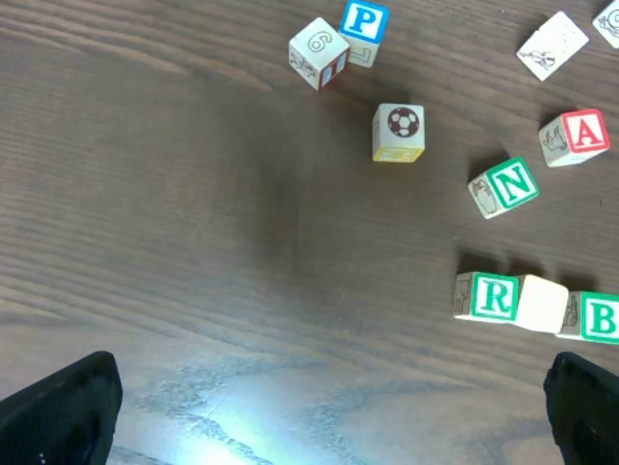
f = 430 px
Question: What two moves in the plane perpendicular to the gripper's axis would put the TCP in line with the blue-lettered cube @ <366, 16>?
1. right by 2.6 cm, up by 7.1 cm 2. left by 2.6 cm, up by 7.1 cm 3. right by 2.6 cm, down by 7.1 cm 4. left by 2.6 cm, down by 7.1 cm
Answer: 1

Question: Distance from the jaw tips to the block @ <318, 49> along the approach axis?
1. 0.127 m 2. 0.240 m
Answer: 2

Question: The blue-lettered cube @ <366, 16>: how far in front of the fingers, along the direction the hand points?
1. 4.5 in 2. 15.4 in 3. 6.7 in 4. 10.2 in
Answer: 4

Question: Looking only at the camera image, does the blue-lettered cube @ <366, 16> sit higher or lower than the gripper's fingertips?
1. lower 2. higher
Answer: 2

